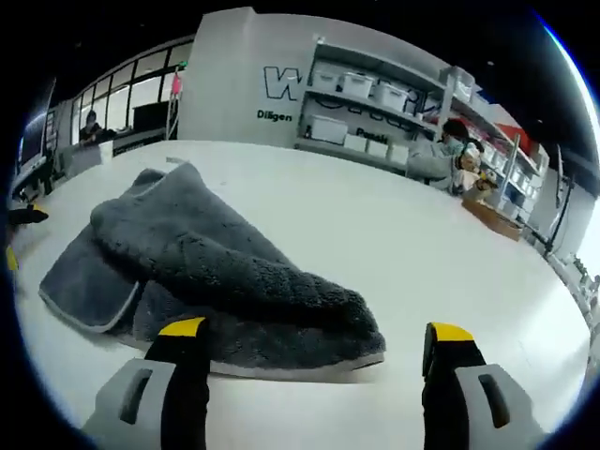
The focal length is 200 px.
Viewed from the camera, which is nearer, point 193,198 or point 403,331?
point 403,331

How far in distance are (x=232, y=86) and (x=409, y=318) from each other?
2.809 m

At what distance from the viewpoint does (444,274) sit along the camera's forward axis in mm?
248

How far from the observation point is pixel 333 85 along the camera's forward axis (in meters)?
1.618

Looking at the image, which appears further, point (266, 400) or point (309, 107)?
point (309, 107)

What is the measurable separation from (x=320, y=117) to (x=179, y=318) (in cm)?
218.8

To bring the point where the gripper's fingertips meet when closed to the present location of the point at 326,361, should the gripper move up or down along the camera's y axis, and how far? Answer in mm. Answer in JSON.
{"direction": "down", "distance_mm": 30}

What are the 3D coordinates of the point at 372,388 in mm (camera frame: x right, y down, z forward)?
(45, 112, 106)

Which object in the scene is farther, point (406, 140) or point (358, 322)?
point (406, 140)

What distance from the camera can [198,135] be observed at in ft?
6.923

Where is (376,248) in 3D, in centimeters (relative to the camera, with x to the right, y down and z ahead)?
(9.2, 2.1, 26.9)

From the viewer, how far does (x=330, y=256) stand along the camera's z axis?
0.235 meters

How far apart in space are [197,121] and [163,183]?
260.9 cm

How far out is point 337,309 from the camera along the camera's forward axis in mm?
128

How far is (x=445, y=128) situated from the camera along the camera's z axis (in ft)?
3.500

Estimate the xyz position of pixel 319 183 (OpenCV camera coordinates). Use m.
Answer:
(0.021, -0.124, 0.476)

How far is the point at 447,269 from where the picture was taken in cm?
26.0

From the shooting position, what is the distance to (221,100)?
1.939 m

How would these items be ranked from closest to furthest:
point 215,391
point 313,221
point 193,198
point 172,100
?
point 215,391, point 193,198, point 313,221, point 172,100

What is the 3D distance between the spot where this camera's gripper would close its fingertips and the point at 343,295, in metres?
0.018

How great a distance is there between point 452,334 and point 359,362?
60mm

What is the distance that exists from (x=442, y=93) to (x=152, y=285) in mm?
2777

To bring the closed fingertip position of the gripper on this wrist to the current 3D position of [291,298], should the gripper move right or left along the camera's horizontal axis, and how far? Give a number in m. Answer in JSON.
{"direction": "left", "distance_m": 0.024}

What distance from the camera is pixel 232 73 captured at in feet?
5.771

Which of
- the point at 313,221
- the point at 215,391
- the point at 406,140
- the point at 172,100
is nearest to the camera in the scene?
the point at 215,391

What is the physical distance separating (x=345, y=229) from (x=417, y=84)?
8.581ft

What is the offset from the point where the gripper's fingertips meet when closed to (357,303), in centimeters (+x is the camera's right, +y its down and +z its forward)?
(2.1, -0.8, 0.1)
